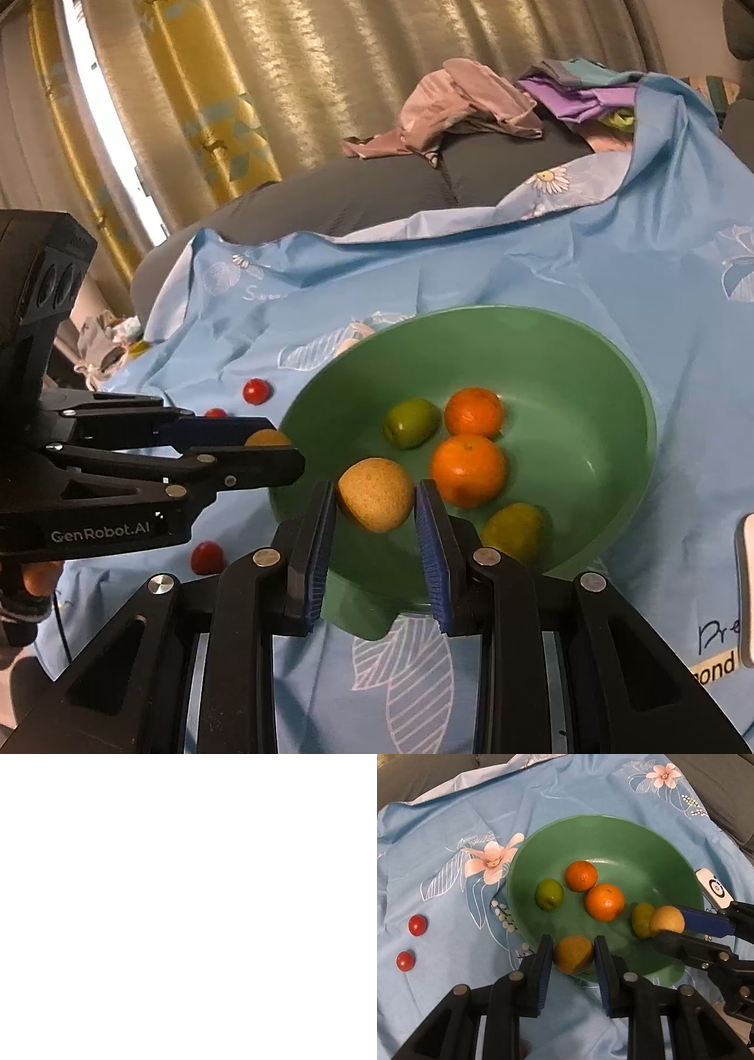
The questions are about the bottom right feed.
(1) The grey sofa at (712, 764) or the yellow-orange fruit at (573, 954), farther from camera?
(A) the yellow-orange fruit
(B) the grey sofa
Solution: (B)
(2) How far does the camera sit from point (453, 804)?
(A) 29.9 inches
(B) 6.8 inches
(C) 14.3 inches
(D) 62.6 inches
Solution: (C)
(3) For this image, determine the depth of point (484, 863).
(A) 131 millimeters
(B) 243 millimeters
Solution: (B)
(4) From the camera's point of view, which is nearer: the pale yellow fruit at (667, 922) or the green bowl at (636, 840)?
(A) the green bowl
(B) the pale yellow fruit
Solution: (B)
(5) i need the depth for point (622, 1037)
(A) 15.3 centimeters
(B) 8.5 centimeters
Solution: (A)
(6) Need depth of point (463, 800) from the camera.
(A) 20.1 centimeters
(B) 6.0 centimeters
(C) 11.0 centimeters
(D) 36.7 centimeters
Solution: (D)
